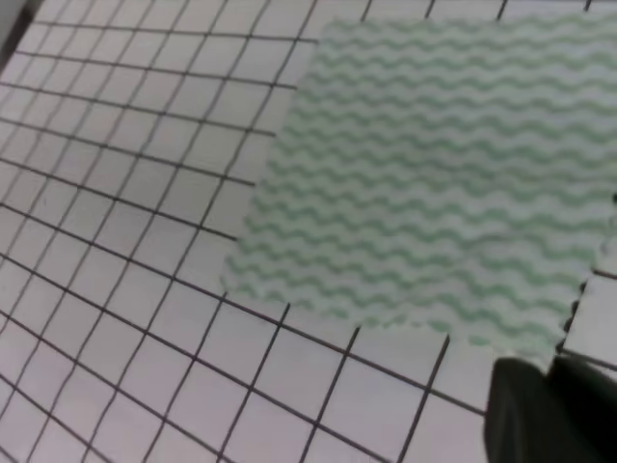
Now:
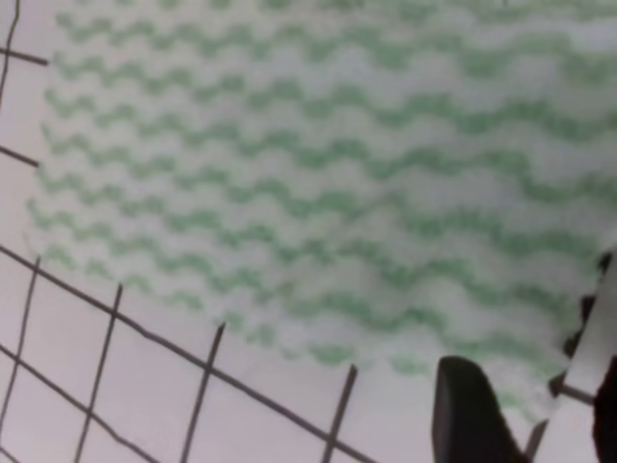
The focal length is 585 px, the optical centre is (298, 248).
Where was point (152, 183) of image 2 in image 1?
[321, 249]
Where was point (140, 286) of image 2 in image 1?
[305, 306]
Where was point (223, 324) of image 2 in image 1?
[359, 327]
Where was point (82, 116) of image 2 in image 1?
[277, 212]
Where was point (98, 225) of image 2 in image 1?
[278, 272]
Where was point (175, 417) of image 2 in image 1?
[318, 385]
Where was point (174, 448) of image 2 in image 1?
[315, 405]
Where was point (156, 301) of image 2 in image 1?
[314, 315]
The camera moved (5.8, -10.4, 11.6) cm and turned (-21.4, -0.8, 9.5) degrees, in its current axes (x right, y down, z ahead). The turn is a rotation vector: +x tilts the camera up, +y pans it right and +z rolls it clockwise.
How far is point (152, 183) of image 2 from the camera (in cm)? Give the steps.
Match in image 1: (321, 249)
Lens distortion: small
With the camera's turn undone = (321, 249) rotated by (21.4, 0.8, -9.5) degrees = (312, 16)
Disparity in y = 16 − 183 = -167 px
Pixels from centre = 16 − 248 = -232 px
Depth = (focal length × move down − pixels from centre × move ahead) / disparity = (585 × (-10.4) − (-232) × 11.6) / (-167) = (-6084 − (-2691.2)) / (-167) = -3392.8 / (-167) = 20.3 cm
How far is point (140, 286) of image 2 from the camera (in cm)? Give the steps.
Match in image 1: (305, 306)
Lens distortion: small
With the camera's turn undone = (305, 306) rotated by (21.4, 0.8, -9.5) degrees = (305, 81)
Disparity in y = 81 − 286 = -205 px
Pixels from centre = 81 − 248 = -167 px
Depth = (focal length × move down − pixels from centre × move ahead) / disparity = (585 × (-10.4) − (-167) × 11.6) / (-205) = (-6084 − (-1937.2)) / (-205) = -4146.8 / (-205) = 20.2 cm
